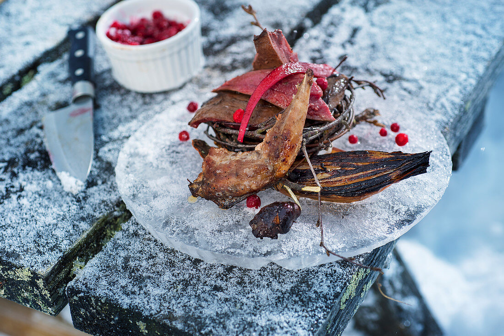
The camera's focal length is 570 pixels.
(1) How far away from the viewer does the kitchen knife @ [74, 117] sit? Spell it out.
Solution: Twenty inches
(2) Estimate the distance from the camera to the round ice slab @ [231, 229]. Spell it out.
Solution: Fifteen inches
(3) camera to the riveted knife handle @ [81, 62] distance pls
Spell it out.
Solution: Twenty-one inches
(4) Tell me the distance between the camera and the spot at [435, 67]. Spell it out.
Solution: Twenty-one inches
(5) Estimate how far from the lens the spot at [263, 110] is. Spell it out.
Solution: Sixteen inches
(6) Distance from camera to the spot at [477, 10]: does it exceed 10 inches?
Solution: Yep
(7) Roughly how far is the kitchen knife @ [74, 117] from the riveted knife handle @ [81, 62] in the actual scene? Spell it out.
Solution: Three inches
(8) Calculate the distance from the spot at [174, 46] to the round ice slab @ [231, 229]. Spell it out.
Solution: Eight inches
